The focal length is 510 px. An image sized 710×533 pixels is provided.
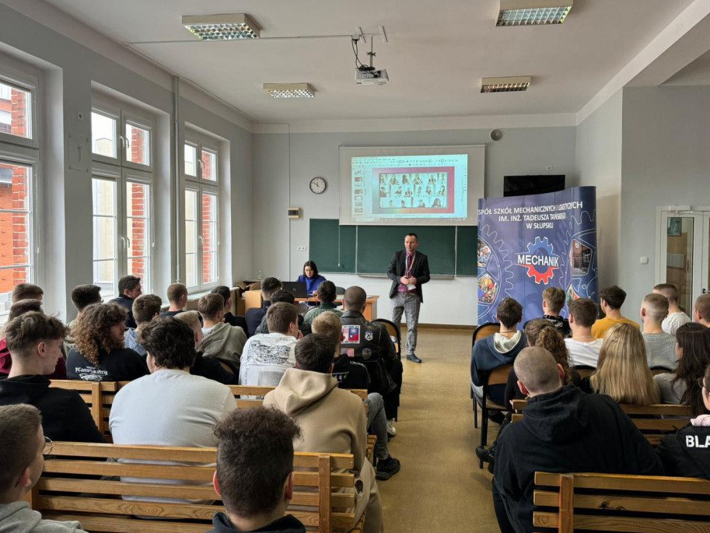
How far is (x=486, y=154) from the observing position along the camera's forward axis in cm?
834

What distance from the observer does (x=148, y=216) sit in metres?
6.45

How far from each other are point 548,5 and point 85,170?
4.48m

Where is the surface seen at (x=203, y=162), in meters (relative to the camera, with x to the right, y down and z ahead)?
(-2.33, -1.60, 7.83)

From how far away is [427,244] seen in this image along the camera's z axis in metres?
8.57

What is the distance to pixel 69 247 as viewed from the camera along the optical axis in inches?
189

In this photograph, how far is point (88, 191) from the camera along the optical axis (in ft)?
16.6

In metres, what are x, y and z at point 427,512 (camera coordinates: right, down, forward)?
(0.41, 1.39, 2.89)

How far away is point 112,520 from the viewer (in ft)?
5.93

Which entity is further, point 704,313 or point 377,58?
point 377,58

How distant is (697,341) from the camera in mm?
2313

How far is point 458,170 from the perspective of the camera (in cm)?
833

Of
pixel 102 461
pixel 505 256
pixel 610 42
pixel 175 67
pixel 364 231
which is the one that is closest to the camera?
pixel 102 461

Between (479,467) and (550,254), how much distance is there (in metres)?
4.17

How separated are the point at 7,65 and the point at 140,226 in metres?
2.40

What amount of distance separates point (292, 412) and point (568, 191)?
5404 millimetres

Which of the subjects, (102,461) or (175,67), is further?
(175,67)

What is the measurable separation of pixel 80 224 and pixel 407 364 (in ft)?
12.8

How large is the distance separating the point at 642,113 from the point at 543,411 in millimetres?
5438

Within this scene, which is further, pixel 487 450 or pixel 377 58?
pixel 377 58

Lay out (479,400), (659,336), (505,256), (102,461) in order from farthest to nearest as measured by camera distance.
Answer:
(505,256) > (479,400) > (659,336) > (102,461)

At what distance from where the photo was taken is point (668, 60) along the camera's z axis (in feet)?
16.4

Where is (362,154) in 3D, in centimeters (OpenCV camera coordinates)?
(14, -192, 864)
